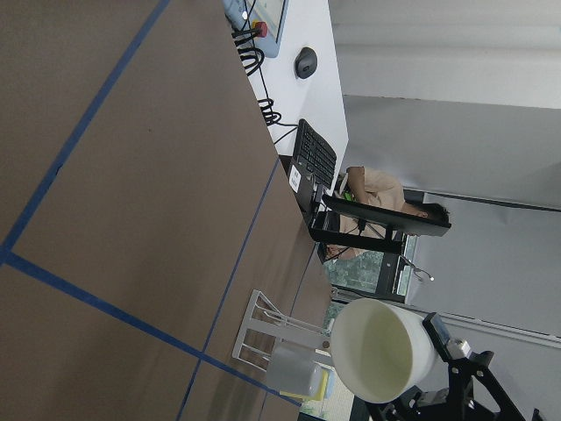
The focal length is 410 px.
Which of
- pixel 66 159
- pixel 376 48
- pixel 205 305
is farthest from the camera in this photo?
pixel 376 48

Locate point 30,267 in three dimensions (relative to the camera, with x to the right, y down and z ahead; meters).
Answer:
(-0.212, 0.047, 0.344)

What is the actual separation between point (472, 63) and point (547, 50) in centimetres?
37.4

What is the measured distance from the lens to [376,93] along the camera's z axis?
233.4 cm

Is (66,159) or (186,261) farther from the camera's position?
(186,261)

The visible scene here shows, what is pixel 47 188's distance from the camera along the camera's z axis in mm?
347

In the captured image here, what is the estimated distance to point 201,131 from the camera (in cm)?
54.8

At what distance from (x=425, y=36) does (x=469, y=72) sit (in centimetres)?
33.7

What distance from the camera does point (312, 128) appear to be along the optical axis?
1.281m

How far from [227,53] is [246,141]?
0.150 m

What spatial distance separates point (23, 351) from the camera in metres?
0.349

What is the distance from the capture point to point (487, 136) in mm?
2320

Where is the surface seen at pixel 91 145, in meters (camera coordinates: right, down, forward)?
(-0.178, -0.064, 0.383)

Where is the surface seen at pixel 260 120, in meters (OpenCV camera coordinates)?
(-0.035, -0.161, 0.713)

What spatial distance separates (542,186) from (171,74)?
2.740 meters

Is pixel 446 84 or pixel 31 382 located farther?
pixel 446 84

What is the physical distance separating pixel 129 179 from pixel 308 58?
80.3 cm

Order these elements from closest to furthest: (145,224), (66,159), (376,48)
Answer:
(66,159), (145,224), (376,48)

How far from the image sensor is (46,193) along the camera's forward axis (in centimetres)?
34.7

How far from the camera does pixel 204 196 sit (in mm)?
584

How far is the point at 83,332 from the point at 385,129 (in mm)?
2372

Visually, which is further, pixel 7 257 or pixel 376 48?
pixel 376 48

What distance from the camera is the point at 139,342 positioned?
1.632 feet
